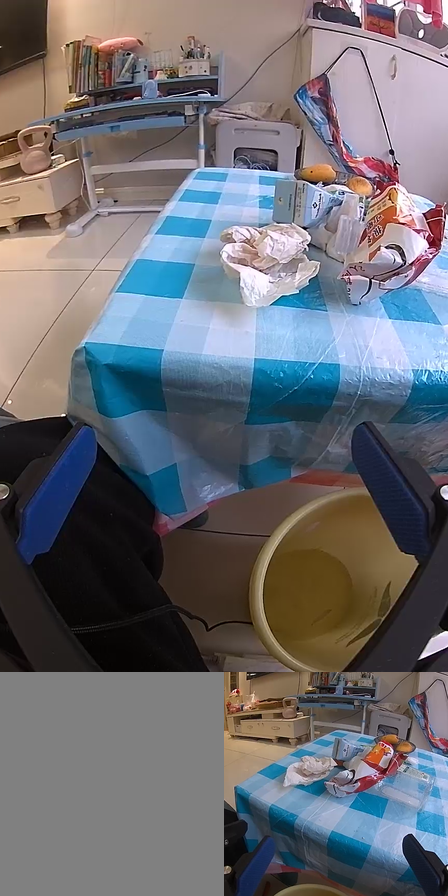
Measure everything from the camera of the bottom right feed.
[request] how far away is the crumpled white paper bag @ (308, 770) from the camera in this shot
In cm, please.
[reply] 28.2
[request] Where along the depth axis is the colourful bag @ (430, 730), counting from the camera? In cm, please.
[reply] 104.7
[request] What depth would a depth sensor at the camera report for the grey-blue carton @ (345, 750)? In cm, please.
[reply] 31.0
